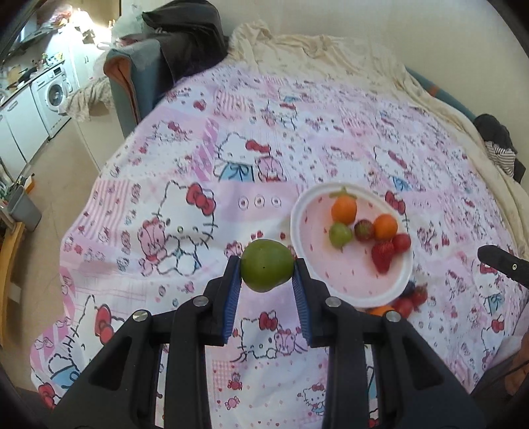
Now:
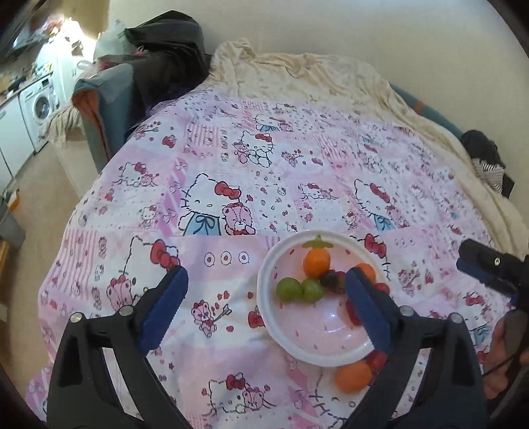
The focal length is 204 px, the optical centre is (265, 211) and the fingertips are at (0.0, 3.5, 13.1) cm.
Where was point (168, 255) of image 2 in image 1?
[204, 196]
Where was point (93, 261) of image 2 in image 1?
[125, 207]
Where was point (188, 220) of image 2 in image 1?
[223, 168]
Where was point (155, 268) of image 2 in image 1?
[190, 208]
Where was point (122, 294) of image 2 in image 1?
[154, 235]
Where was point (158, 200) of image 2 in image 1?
[193, 151]
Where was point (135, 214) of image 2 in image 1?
[170, 163]
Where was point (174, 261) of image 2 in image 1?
[209, 202]
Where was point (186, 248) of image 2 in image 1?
[221, 192]
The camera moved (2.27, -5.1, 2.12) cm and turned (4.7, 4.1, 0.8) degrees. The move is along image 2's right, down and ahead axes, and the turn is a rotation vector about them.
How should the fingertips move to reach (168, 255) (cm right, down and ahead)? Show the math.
Match in image 1: (204, 196)
Lens distortion: too large to triangulate
Depth by eye ~ 22.7 cm
Right of the camera ~ -12.0 cm
Down from the camera ~ 5.4 cm
Offset = (right, down, depth) - fingertips = (-12.0, 5.4, 22.7) - (0.0, 3.5, 13.1) = (-12.0, 1.9, 9.6) cm
Between the fingers? no
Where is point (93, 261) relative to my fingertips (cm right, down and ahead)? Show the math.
Match in image 1: (125, 207)
Lens distortion: too large to triangulate
Depth by eye ~ 19.2 cm
Right of the camera ~ -22.8 cm
Down from the camera ~ 6.6 cm
Offset = (right, down, depth) - fingertips = (-22.8, 6.6, 19.2) - (0.0, 3.5, 13.1) = (-22.8, 3.1, 6.1) cm
Between the fingers? no
